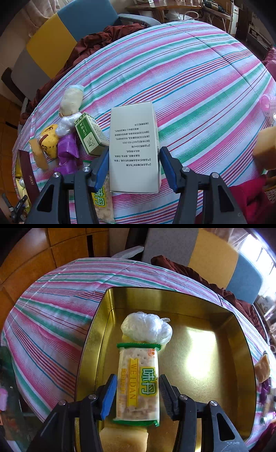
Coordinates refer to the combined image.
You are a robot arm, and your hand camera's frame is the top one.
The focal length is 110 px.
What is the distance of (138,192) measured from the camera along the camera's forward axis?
8.4cm

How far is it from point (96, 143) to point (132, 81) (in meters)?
0.14

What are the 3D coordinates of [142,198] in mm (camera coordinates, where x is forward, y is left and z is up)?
(120, -10, -110)

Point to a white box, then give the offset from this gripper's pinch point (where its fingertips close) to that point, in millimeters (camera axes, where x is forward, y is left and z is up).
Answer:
(134, 146), offset (-27, 2, 11)

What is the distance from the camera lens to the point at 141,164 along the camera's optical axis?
93 mm

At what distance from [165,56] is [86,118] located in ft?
0.69

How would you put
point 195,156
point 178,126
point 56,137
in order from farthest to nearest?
point 56,137 > point 178,126 > point 195,156

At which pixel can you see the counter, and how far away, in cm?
(198, 77), 16.4 cm

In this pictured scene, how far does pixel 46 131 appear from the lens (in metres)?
0.18

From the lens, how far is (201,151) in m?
0.12

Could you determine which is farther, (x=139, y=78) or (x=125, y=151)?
(x=139, y=78)

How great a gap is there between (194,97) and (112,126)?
0.443 ft

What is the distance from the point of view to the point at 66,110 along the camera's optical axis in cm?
18.4

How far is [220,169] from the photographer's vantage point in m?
0.10

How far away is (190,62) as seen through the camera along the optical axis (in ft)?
0.58

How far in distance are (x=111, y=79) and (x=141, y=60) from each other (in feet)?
0.27

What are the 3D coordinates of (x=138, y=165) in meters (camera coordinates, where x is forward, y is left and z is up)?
(0.094, -0.002, -0.042)

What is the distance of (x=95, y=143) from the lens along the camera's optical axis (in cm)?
14.0

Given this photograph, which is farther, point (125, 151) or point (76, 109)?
point (76, 109)
